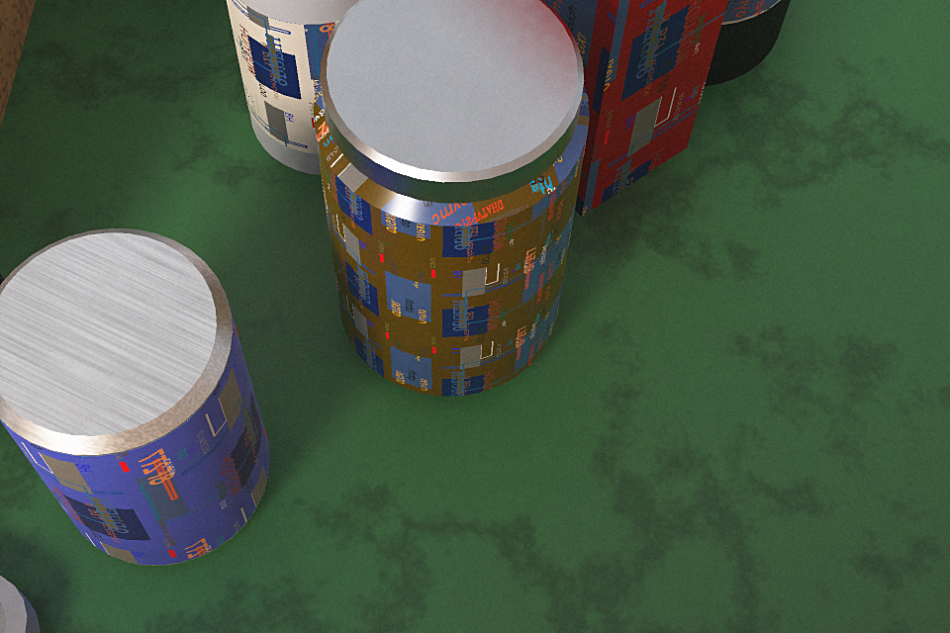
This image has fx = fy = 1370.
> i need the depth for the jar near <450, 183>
38.2 centimetres, roughly.
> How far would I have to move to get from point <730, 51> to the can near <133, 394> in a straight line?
They're about 29.6 centimetres apart.
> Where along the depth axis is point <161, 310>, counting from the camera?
39.8 centimetres from the camera.
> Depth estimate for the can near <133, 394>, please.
The camera is 38.6 centimetres from the can near <133, 394>.
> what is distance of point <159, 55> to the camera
The camera is 57.8 centimetres from point <159, 55>.
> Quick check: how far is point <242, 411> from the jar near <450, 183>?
I'd say 10.4 centimetres.
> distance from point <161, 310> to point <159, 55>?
~21.4 centimetres
